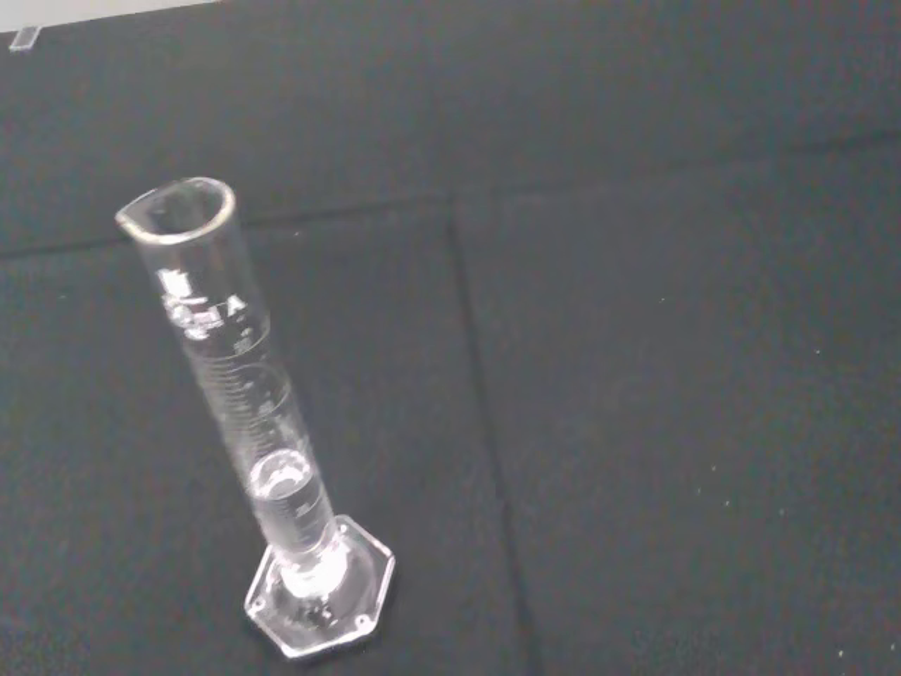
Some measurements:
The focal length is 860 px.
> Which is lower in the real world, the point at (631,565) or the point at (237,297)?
The point at (631,565).
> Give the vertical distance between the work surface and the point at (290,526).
6.4 cm.
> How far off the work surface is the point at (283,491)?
8.4 cm.
